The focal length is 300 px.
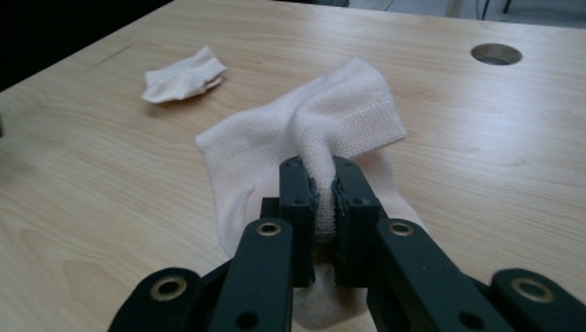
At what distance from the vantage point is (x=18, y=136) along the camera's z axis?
32.4 centimetres

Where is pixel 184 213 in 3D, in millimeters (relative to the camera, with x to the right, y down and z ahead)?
(-83, 37, 230)

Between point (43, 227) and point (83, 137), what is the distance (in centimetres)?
10.9

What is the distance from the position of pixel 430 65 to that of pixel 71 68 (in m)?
0.478

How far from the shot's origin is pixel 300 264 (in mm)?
77

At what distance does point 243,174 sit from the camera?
0.148 meters

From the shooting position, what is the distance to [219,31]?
0.456 metres

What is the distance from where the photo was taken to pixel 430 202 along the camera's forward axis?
0.697 ft

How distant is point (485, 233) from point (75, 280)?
0.274 meters

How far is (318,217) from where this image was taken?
0.296 feet

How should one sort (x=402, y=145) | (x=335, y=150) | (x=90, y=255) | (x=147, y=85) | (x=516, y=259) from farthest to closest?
1. (x=147, y=85)
2. (x=402, y=145)
3. (x=90, y=255)
4. (x=516, y=259)
5. (x=335, y=150)

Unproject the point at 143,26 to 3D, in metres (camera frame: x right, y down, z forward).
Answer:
(-0.251, -0.233, 0.502)

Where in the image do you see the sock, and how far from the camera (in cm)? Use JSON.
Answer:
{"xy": [311, 137], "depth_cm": 10.9}

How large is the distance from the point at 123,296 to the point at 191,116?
18.2 centimetres

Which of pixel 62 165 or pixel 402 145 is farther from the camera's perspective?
pixel 62 165

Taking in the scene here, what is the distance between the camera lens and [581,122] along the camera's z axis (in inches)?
9.81

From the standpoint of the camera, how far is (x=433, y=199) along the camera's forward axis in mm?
214

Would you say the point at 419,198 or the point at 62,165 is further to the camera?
the point at 62,165
